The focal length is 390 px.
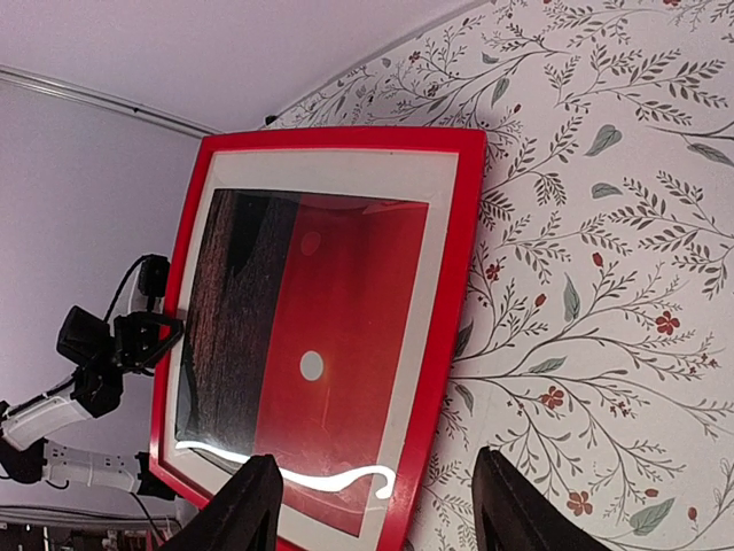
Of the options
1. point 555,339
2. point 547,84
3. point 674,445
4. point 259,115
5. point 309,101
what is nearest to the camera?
point 674,445

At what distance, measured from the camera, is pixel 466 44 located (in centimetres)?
35.6

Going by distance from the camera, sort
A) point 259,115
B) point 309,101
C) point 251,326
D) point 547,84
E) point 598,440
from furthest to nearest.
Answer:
point 259,115 > point 309,101 > point 251,326 > point 547,84 > point 598,440

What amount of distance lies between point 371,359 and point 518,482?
0.238 metres

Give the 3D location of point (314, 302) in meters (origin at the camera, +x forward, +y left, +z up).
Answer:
(0.338, 0.047, -0.025)

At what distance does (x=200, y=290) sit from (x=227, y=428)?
0.153 meters

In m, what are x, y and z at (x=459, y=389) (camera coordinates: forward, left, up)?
(0.294, -0.071, -0.092)

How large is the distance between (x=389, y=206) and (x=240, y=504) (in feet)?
0.892

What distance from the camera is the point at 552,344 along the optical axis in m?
0.242

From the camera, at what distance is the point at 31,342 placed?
62.9cm

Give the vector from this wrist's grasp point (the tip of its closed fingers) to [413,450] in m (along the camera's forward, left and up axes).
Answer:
(0.187, -0.033, -0.084)

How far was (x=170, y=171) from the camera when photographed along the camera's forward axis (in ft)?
2.759

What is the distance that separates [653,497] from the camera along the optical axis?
163 mm

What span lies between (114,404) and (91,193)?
51.8 cm

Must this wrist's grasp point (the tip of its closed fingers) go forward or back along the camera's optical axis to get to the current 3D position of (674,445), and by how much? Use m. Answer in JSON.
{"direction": "forward", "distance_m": 0.069}

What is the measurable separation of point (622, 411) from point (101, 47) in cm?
87.6

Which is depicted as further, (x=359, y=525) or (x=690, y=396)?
(x=359, y=525)

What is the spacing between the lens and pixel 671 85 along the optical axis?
0.632 feet

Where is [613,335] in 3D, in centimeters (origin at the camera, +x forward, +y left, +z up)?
(21.1, -15.3, -3.9)

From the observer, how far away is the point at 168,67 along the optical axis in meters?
0.596

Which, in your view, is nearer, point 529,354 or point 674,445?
point 674,445

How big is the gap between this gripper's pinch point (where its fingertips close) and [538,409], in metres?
0.190

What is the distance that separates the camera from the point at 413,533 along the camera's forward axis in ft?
0.957

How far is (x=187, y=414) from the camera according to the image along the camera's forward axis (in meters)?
0.397

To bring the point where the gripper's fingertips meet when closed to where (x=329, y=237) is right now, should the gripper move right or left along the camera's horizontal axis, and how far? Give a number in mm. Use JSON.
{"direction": "left", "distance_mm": 36}

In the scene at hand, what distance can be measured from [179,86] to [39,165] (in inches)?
14.84

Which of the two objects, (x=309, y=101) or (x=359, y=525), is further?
(x=309, y=101)
